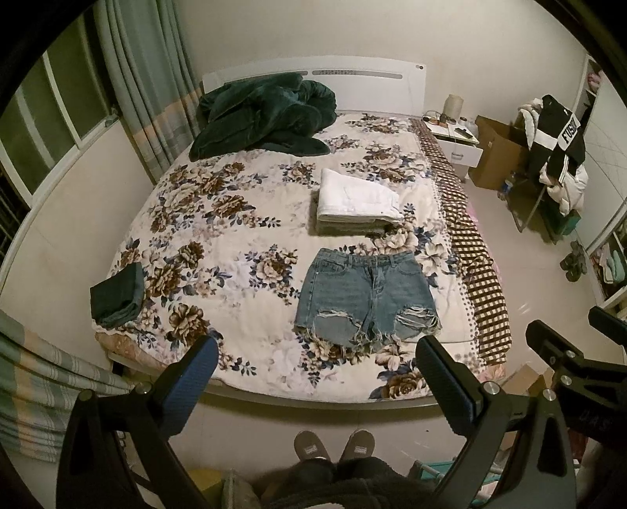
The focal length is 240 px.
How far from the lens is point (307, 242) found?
0.874 metres

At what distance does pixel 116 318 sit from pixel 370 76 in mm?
2157

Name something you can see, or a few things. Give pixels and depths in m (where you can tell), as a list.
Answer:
- floral bedspread [243, 235]: 0.908 m
- nightstand [457, 143]: 1.425 m
- clothes-laden chair [553, 157]
- dark green blanket [267, 118]: 1.109 m
- folded dark green garment [118, 296]: 0.723 m

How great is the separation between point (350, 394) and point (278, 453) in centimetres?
60.2

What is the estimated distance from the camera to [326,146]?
124.0 centimetres

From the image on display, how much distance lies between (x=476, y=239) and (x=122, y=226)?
1.933 meters

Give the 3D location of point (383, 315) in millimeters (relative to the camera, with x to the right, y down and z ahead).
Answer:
(205, 150, 704)

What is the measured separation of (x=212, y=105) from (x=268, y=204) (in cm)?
111.0

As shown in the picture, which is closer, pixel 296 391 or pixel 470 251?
pixel 296 391

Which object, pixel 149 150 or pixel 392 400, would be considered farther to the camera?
pixel 149 150

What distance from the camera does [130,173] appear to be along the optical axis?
113.7 centimetres

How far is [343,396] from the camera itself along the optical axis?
624 mm

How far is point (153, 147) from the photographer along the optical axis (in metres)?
1.199

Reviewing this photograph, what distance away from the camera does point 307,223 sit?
92.5cm

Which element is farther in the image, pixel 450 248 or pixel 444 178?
pixel 444 178

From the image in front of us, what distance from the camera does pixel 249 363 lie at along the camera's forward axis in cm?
67.2

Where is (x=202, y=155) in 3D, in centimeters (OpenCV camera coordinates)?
(-70.8, -68.5, 125.5)

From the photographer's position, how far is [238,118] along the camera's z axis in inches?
46.17
